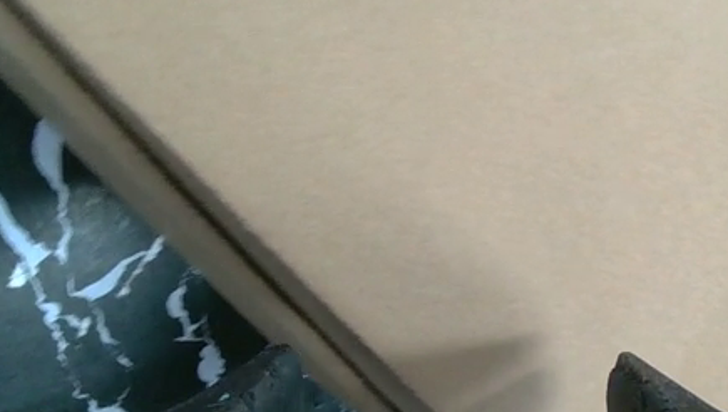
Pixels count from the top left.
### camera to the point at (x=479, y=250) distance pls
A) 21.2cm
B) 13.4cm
B

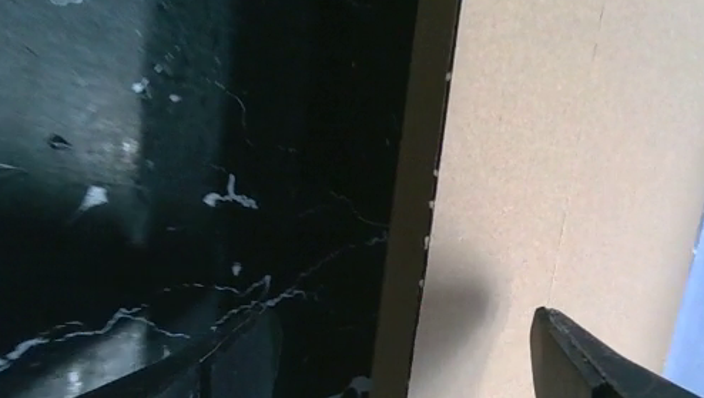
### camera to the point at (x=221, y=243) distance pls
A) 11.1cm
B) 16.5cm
B

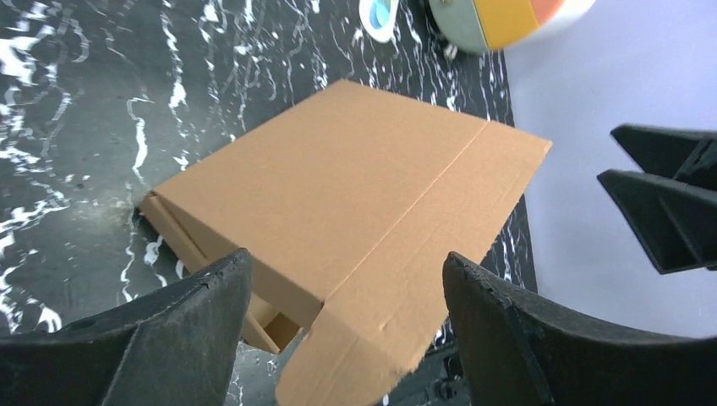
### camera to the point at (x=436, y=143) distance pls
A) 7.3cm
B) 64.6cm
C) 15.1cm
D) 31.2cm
D

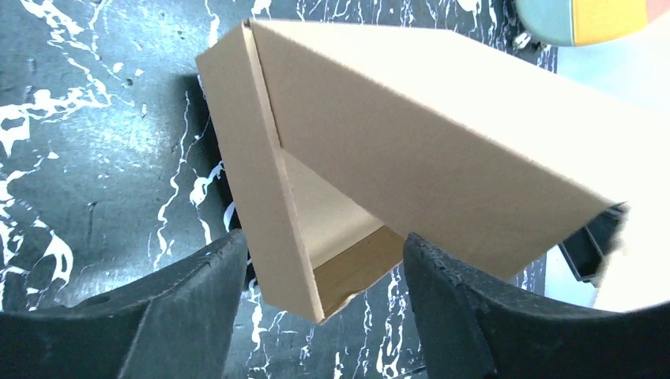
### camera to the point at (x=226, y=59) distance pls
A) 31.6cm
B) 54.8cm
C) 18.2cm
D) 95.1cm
C

